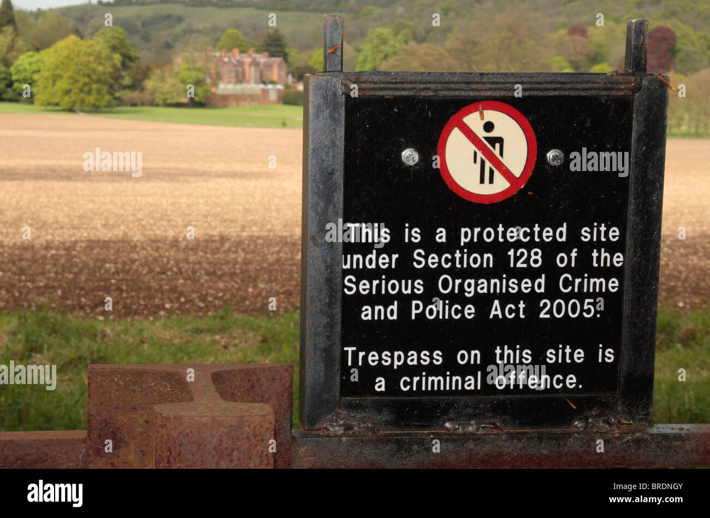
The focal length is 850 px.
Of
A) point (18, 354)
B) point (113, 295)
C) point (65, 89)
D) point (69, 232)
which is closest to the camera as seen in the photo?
point (18, 354)

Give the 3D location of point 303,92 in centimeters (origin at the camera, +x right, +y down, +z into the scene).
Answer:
(-16, -51, 261)

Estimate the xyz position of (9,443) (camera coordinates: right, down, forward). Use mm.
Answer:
(-1080, 576, 2646)

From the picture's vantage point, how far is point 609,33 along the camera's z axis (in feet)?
95.4

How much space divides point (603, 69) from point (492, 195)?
24.4 meters

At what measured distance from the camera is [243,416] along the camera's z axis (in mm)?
2096

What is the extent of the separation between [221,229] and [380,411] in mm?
10032

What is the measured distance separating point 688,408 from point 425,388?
210 cm

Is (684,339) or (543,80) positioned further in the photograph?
(684,339)

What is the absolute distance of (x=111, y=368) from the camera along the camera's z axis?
8.57 ft

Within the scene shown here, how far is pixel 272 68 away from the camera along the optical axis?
64438mm

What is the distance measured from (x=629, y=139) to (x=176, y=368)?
1.53 m

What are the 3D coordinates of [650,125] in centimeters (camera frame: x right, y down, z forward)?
(88, -39, 251)

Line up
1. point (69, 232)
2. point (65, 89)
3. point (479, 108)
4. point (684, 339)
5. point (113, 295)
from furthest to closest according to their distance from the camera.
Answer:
point (65, 89) → point (69, 232) → point (113, 295) → point (684, 339) → point (479, 108)

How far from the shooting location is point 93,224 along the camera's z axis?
12.4 metres

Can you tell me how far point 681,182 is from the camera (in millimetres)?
22453

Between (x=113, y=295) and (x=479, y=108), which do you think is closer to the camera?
(x=479, y=108)

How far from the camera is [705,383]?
4.43 m

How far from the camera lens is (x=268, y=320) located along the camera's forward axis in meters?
6.18

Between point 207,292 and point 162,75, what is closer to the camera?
point 207,292

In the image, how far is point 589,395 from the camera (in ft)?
8.43

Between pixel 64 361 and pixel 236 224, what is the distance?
809 cm

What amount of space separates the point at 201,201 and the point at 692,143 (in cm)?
3003
